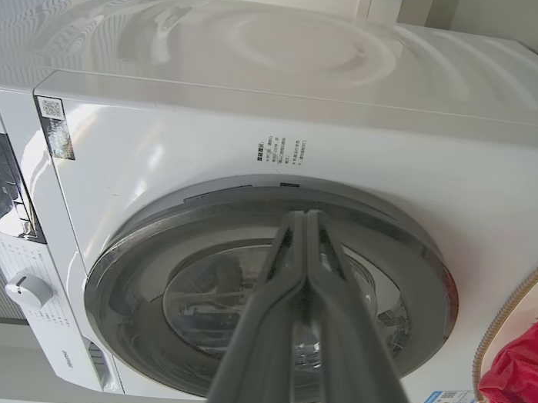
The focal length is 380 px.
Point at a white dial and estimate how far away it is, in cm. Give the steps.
Location: (29, 291)
Opposite edges: (12, 279), (44, 303)
Size in pixels = sqrt((44 - 12)^2 + (303 - 279)^2) = 40 px
Physical size: about 5.4 cm
Distance = focal length * physical size / size in pixels = 380 * 5.4 / 40 = 51.3 cm
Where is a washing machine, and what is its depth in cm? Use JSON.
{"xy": [156, 117], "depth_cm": 37.3}
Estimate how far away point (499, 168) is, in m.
0.409
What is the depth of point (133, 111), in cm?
36.8
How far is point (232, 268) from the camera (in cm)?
51.6
